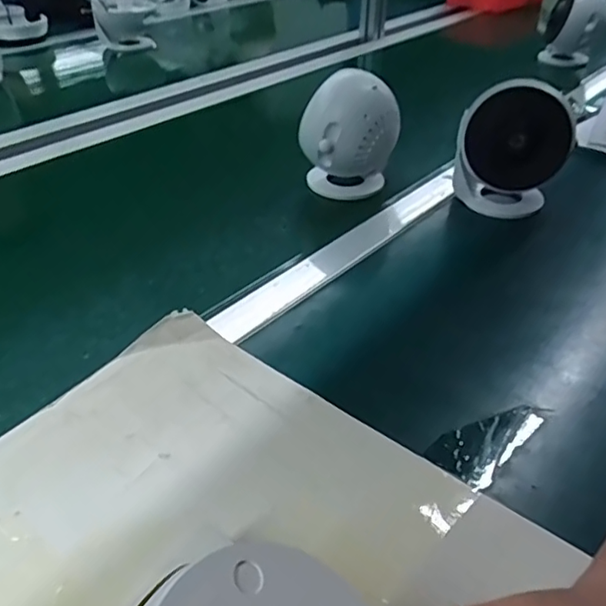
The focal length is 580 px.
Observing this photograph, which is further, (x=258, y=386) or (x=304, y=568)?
(x=258, y=386)

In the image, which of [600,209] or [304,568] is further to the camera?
[600,209]

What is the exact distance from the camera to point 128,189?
1.671 m

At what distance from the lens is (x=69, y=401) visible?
417mm

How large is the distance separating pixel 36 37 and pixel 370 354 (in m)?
1.143

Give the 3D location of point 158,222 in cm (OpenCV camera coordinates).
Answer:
(-43.0, -23.9, 171.8)

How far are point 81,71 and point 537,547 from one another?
4.174ft

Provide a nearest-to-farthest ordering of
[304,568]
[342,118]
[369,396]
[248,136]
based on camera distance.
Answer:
[304,568], [369,396], [342,118], [248,136]

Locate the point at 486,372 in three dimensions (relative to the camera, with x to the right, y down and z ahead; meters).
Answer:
(0.145, 0.055, 0.455)

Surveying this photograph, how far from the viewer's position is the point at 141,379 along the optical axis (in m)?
0.432

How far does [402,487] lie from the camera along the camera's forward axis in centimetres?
37.3

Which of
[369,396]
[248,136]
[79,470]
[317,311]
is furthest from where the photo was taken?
[248,136]

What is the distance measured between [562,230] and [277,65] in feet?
3.141

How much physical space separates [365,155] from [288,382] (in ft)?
1.048

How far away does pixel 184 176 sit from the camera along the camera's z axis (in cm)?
158.2

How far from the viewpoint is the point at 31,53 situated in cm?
122.7

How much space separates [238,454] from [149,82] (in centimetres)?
115.4

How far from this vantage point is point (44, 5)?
1.371m

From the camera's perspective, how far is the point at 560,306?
20.13 inches

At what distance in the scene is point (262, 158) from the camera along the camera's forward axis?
146.7 centimetres

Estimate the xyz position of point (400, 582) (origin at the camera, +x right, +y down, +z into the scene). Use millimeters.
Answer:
(56, 160, 330)

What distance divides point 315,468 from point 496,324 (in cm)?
22.1

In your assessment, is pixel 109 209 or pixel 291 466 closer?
pixel 291 466
